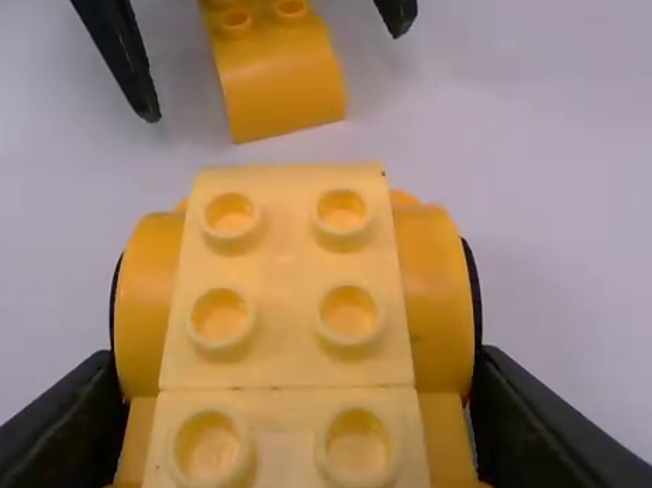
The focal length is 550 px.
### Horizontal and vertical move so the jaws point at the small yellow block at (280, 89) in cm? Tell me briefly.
You'd go 0.5 cm left and 2.9 cm up.

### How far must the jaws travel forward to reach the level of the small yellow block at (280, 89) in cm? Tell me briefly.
7.5 cm in the pointing direction.

